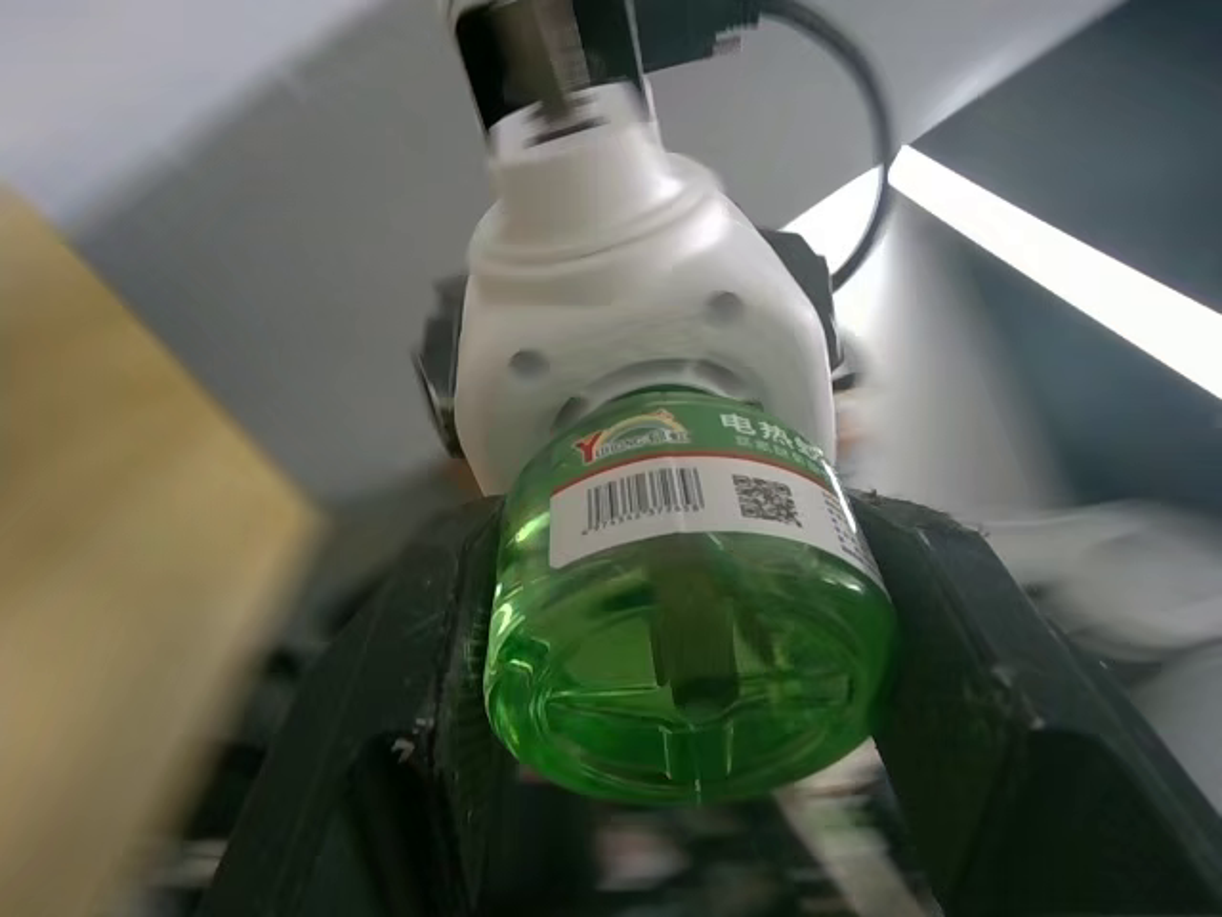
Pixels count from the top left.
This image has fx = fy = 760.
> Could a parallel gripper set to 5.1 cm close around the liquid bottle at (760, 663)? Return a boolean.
True
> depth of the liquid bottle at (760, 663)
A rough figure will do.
Looks like 7 cm.
